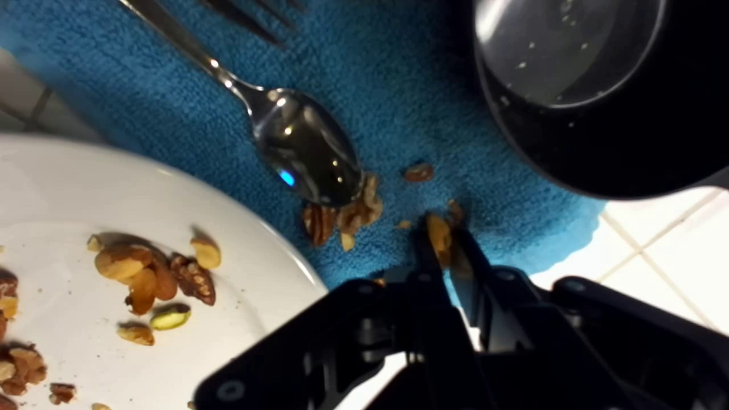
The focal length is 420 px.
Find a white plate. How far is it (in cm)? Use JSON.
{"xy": [80, 189], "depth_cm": 14.1}
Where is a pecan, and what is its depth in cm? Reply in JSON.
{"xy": [191, 274], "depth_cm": 16.2}
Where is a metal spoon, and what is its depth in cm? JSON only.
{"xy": [302, 141], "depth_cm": 14.6}
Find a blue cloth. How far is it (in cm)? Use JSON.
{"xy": [376, 56], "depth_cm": 13.9}
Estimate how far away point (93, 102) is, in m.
0.14
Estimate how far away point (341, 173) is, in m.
0.15
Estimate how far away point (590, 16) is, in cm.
13.7
